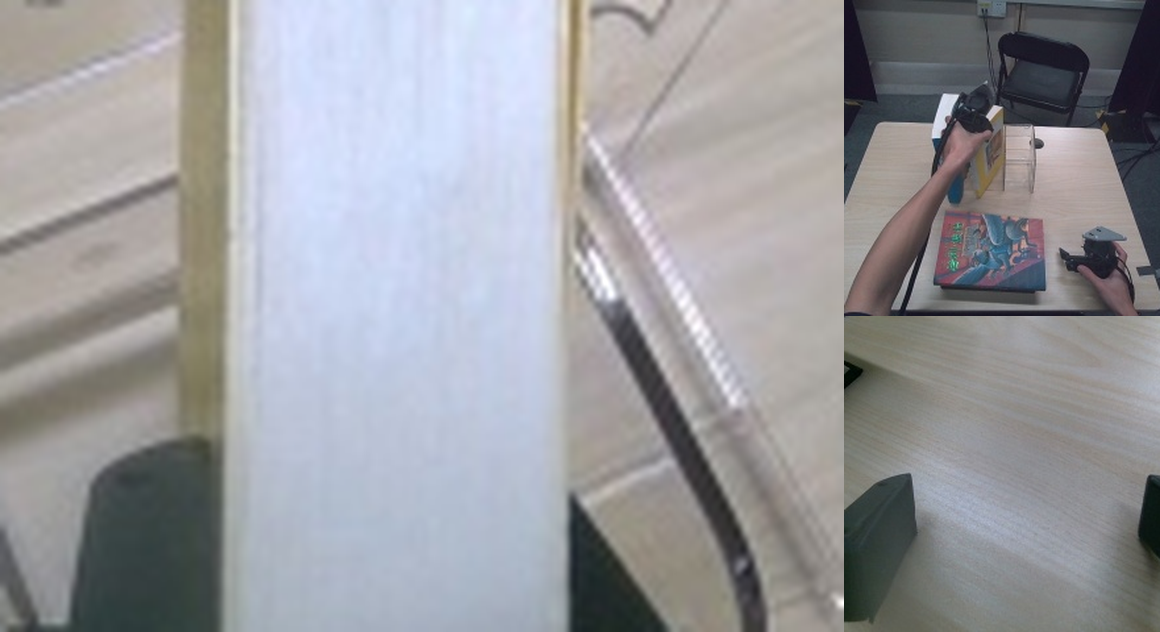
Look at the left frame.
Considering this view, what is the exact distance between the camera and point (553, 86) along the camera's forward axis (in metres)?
0.077

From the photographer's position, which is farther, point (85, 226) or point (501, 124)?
point (85, 226)

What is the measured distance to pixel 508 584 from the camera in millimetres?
73

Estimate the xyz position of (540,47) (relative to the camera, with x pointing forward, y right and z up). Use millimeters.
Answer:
(77, 6, 14)

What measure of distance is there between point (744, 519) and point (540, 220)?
252 millimetres

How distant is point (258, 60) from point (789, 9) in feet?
0.626

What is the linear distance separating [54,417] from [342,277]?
9.06 inches

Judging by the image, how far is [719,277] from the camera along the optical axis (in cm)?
30.8

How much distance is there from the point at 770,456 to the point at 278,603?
0.867ft

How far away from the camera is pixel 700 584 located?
30.8 centimetres

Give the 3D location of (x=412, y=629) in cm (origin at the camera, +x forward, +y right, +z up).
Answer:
(7.2, -0.1, -1.6)

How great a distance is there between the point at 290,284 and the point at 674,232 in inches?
9.96

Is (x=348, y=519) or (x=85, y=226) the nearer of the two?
(x=348, y=519)

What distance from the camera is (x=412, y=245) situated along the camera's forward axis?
7.4cm

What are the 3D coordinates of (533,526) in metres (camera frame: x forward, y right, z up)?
(0.074, 0.006, -0.011)

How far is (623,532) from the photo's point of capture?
1.011 feet

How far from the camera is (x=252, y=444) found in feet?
0.236

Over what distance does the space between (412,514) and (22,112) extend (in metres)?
0.262

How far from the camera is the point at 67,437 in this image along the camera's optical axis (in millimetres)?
289

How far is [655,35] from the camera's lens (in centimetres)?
29.0
